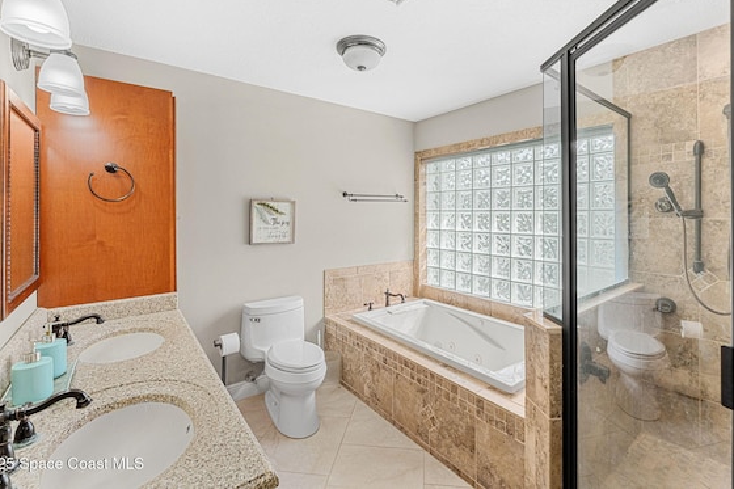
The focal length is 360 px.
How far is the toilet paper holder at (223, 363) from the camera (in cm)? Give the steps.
Edges: (216, 338), (227, 384)
Real size ≈ 34.8 cm
Size in the image = √((227 − 216)² + (384 − 338)²) = 47 px
Distance = focal length × real size ÷ size in the image = 360 × 34.8 ÷ 47 = 266.6 cm
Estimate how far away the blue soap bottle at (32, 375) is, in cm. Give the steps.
Edges: (36, 351), (35, 404)
Real size ≈ 16.0 cm
Size in the image = √((36 − 35)² + (404 − 351)²) = 53 px
Distance = focal length × real size ÷ size in the image = 360 × 16.0 ÷ 53 = 108.7 cm
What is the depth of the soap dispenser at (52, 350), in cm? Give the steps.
Edges: (49, 322), (55, 379)
Real size ≈ 20.3 cm
Size in the image = √((55 − 49)² + (379 − 322)²) = 57 px
Distance = focal length × real size ÷ size in the image = 360 × 20.3 ÷ 57 = 128.2 cm
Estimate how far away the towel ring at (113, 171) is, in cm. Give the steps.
Edges: (86, 182), (135, 182)
Real size ≈ 27.5 cm
Size in the image = 135 − 86 = 49 px
Distance = focal length × real size ÷ size in the image = 360 × 27.5 ÷ 49 = 202.0 cm
